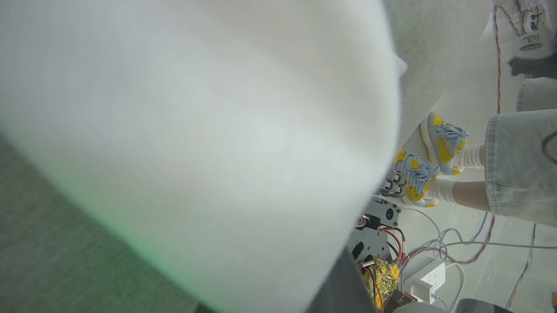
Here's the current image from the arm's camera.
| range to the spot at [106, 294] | 7.5 cm |
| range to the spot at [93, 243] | 7.3 cm |
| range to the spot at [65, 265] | 6.7 cm |
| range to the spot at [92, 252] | 7.2 cm |
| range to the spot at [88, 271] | 7.0 cm |
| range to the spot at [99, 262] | 7.3 cm |
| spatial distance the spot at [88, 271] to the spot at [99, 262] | 0.4 cm |
